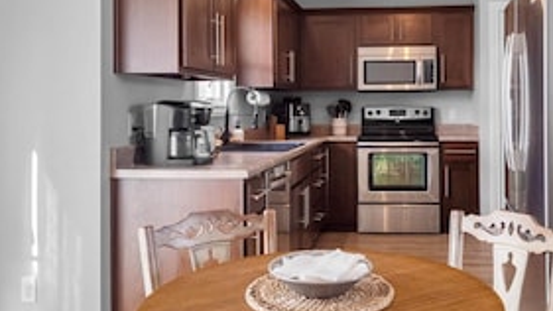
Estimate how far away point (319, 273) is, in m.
1.330
